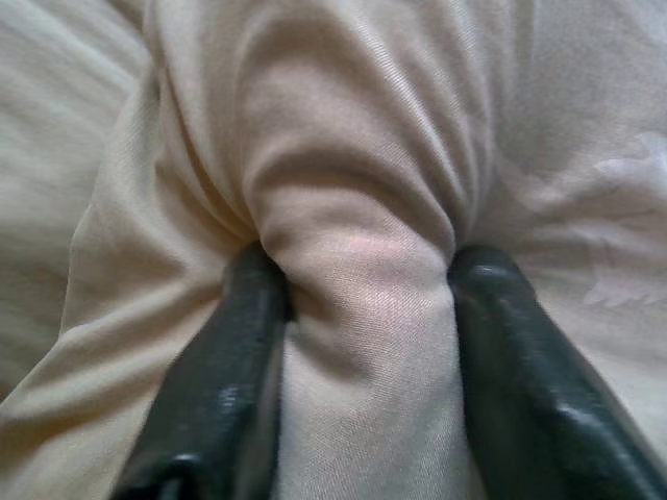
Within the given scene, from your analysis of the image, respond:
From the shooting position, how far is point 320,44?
6.9cm

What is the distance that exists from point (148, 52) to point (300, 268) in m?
0.087

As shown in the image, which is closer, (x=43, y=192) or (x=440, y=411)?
(x=440, y=411)

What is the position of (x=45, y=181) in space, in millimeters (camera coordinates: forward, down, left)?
(107, -18, 76)

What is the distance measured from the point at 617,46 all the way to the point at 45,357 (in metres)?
0.155

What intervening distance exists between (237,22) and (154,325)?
73mm

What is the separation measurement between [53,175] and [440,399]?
0.355 ft

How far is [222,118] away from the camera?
0.084m

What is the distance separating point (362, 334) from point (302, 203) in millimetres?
25

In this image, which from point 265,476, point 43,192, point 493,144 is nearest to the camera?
point 265,476

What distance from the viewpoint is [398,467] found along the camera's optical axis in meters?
0.065

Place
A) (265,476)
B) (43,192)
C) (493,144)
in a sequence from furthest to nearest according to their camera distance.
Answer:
(43,192) > (493,144) > (265,476)

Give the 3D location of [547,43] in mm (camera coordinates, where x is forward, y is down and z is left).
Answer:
(79, -40, -40)

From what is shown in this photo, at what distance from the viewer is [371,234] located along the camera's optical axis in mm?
71

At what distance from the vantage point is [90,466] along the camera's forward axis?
0.096 meters

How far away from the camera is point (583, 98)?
0.085 metres

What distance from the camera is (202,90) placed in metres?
0.087

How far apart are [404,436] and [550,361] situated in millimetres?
25

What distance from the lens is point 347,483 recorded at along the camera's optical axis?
64 mm

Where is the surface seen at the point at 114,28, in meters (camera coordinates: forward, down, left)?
(0.118, -0.063, 0.064)

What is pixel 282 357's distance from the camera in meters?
0.073

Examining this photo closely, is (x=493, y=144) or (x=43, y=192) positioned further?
(x=43, y=192)

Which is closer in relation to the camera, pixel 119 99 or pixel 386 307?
pixel 386 307
